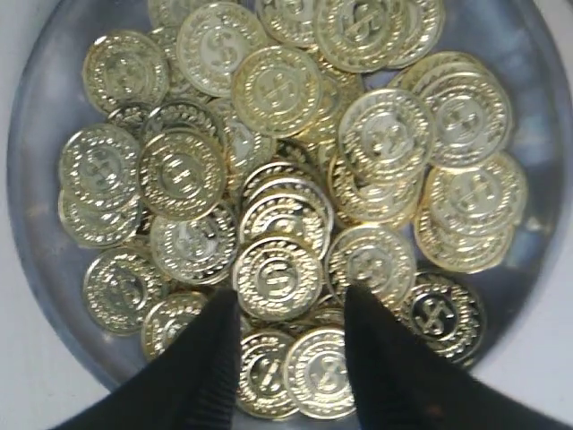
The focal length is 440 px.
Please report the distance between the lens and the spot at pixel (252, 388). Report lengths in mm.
Around 169 millimetres.

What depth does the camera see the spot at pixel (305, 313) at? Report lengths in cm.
It's roughly 16.8 centimetres from the lens.

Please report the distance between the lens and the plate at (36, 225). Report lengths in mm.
Estimated at 173 millimetres.

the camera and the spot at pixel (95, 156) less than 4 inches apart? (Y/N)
N.

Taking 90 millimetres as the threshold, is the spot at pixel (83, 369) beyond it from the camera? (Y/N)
Y.

